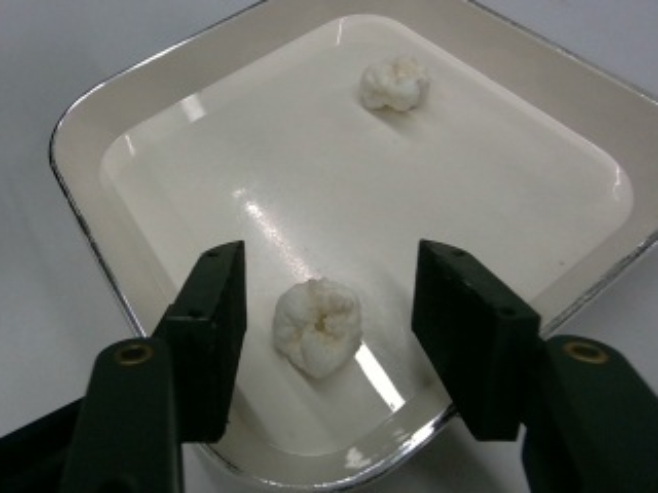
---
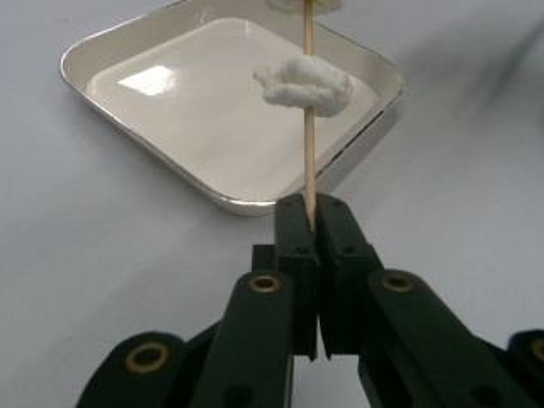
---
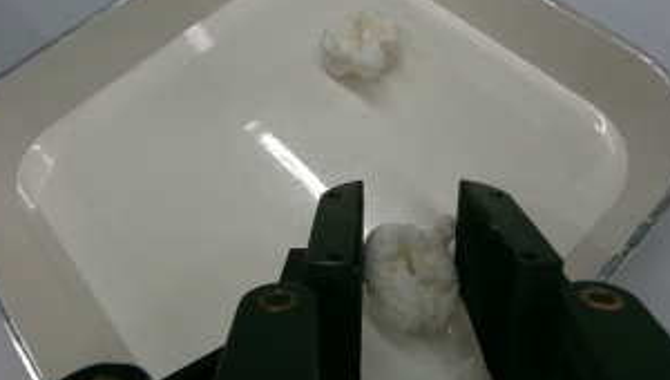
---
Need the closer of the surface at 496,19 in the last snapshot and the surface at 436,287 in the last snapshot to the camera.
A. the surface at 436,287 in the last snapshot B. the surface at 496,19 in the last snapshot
A
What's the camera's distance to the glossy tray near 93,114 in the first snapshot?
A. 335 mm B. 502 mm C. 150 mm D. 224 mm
C
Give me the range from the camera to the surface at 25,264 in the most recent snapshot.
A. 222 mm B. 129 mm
B
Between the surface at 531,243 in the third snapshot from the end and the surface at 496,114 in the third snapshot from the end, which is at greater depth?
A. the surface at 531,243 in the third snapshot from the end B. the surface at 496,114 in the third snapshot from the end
B
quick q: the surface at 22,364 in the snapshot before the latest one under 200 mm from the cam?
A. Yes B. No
A
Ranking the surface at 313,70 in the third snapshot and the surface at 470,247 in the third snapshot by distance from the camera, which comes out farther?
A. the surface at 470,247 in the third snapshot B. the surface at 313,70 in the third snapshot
B
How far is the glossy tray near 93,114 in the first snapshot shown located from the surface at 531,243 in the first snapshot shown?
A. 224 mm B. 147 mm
B
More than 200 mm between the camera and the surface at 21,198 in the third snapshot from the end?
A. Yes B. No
B
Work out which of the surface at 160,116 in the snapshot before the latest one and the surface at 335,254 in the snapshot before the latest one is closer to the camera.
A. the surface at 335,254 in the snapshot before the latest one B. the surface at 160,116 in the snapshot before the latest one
A
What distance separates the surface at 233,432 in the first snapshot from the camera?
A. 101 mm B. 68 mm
A
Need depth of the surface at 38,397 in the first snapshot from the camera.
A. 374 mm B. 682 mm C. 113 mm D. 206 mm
C
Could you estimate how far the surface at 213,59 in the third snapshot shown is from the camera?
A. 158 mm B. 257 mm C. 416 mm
A
